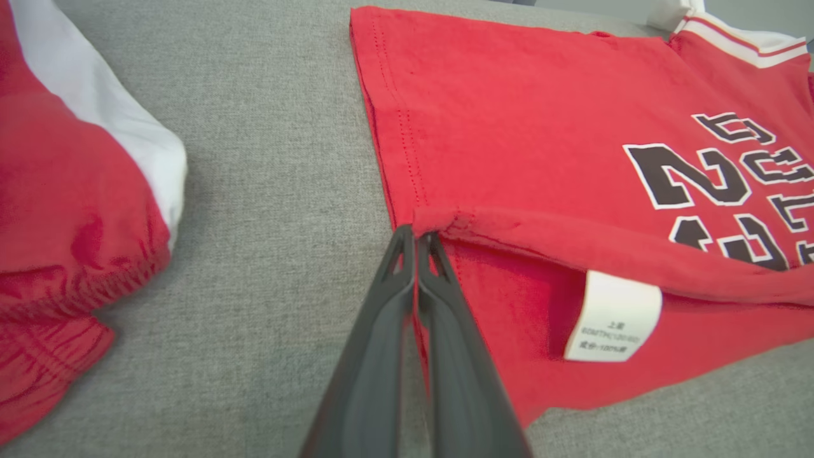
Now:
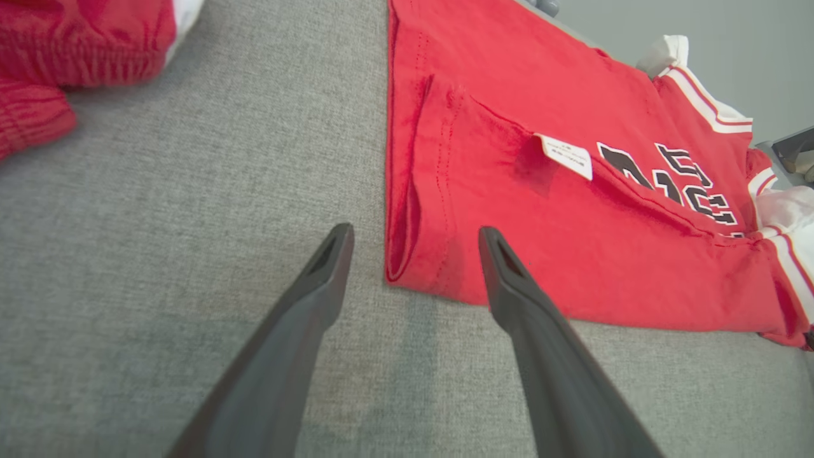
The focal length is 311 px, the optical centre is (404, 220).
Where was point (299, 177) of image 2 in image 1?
[319, 313]
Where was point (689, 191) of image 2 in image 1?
[748, 158]
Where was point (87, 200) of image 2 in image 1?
[143, 400]
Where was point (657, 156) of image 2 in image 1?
[698, 132]
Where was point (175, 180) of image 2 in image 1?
[210, 357]
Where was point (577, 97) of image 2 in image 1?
[587, 100]
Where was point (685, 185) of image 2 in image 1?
[741, 153]
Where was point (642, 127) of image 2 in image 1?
[672, 102]
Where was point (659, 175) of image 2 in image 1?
[706, 155]
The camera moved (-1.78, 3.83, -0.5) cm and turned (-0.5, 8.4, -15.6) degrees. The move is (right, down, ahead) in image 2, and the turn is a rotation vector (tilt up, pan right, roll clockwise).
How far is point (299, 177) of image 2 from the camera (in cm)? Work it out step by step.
Same point in image 1: (319, 313)
Lens distortion: small
With the camera's turn undone = (319, 313) rotated by (0.5, -8.4, 15.6) degrees = (245, 281)
Shift in y = 281 - 177 = 104 px
Pixels from centre = 281 - 220 = 61 px
Depth = (focal length * move down - pixels from centre * move ahead) / shift = (311 * 3.83 - 61 * (-0.5)) / 104 = (1191.13 - (-30.5)) / 104 = 1221.63 / 104 = 11.7 cm
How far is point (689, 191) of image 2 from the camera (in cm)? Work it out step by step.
Same point in image 1: (748, 158)
Lens distortion: too large to triangulate
Depth by eye ≈ 22.6 cm
